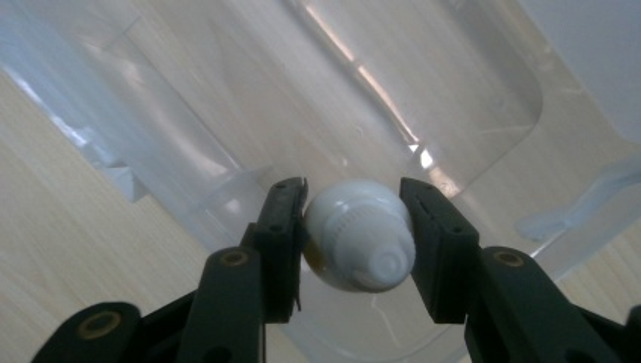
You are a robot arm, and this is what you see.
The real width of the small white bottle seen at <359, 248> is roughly 26 mm.
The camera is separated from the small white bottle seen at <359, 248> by 74 mm.
